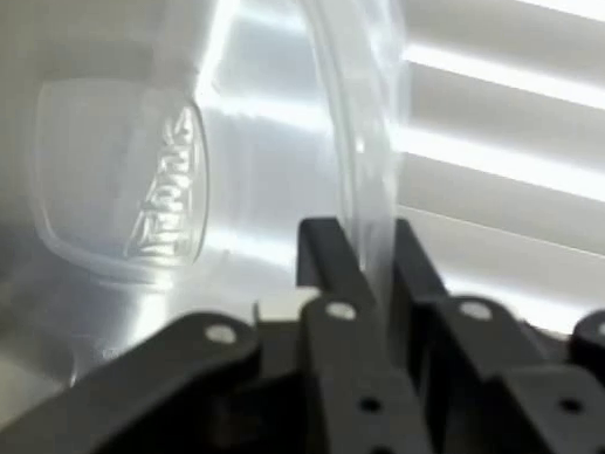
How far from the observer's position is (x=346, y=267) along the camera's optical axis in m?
0.15

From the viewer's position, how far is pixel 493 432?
110 millimetres

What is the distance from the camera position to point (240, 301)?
203 millimetres

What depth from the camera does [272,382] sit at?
122 mm

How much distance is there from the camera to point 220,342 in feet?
0.39

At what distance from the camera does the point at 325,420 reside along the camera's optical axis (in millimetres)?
97

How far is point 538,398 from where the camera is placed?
0.338 ft

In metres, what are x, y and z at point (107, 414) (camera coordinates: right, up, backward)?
(-0.023, -0.022, -0.101)

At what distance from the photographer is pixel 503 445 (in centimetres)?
10.7

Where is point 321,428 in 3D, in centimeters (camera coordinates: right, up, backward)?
(0.2, -2.2, -9.7)

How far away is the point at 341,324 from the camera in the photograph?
0.414 ft

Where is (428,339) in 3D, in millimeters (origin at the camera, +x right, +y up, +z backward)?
(19, -17, -134)
